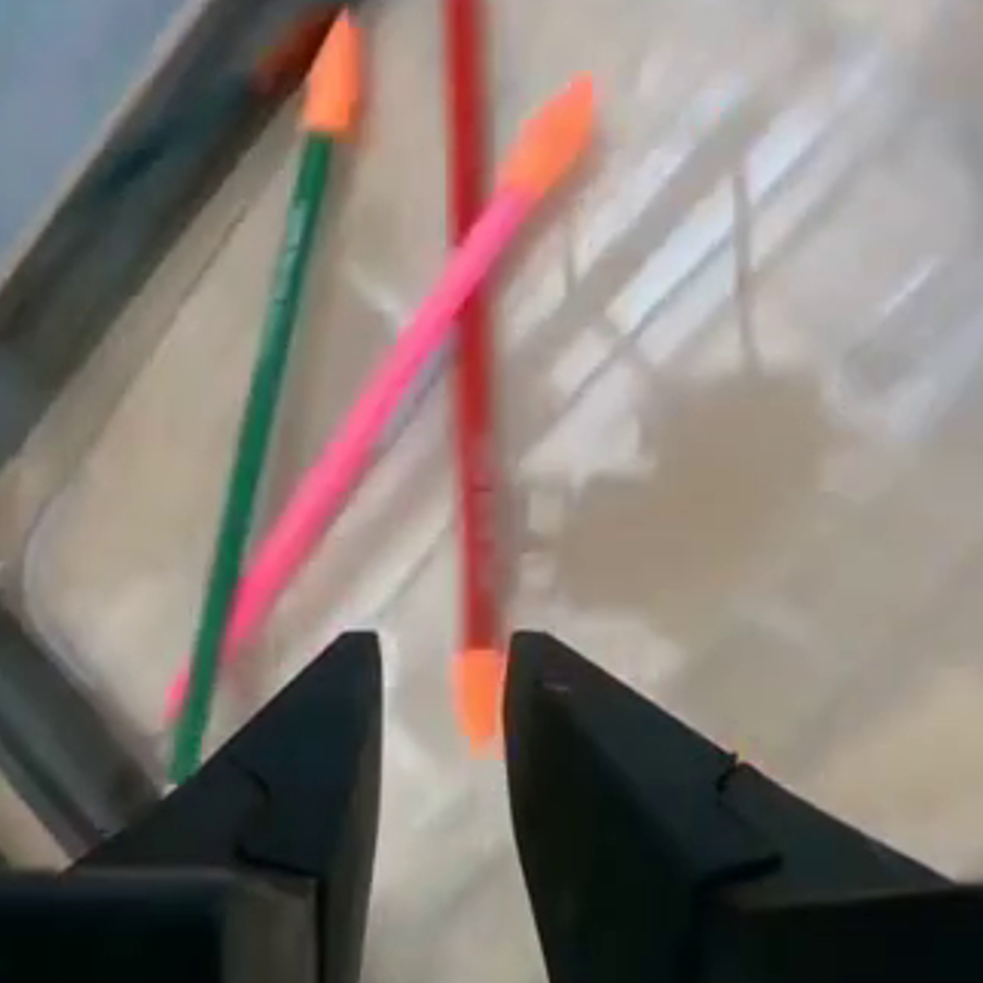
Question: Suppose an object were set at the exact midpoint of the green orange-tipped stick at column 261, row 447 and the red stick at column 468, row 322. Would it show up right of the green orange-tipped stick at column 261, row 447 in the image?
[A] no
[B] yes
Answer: B

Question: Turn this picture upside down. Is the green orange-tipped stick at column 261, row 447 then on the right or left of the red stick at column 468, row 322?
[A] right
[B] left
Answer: A

